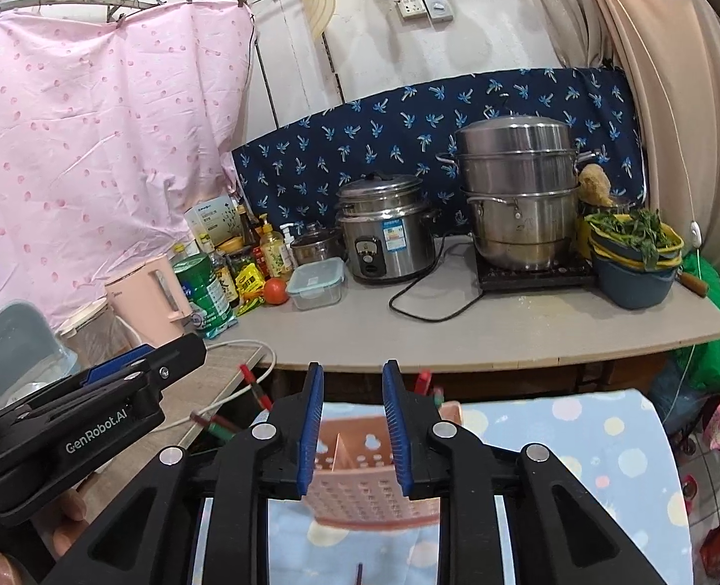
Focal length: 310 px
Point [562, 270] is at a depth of 58.0 cm.
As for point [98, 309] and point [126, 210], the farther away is point [126, 210].
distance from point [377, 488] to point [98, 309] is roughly 58.2 cm
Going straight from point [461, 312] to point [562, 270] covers 26.0 cm.
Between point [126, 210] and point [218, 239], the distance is 39.4 cm.
